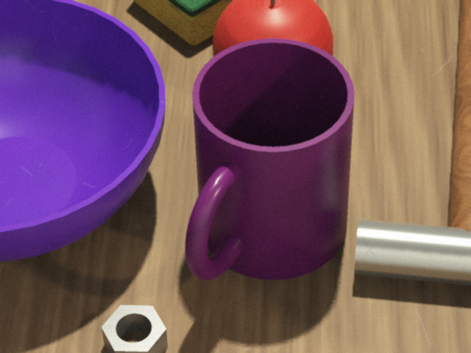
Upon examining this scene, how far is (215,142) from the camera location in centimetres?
62.6

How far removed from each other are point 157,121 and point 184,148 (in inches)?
2.83

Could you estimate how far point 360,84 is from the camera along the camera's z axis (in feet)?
2.52

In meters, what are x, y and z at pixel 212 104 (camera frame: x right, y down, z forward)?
(-0.011, -0.034, 0.669)

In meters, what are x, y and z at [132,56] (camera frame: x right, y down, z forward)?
(-0.052, -0.060, 0.718)

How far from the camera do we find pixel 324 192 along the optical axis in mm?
646

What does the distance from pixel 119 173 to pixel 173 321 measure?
0.09 metres

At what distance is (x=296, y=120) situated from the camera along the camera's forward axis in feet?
2.29

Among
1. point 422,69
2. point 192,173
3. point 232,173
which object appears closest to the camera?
point 232,173

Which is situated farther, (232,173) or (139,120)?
(139,120)

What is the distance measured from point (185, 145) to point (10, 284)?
0.12 metres

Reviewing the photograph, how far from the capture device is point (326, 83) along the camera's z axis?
2.182ft

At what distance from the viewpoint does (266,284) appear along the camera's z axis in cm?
67.9

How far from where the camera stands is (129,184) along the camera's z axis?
2.145 feet

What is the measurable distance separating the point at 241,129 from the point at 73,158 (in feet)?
0.30

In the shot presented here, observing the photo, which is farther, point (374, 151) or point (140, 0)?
point (140, 0)

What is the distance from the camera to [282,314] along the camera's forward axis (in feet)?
2.19
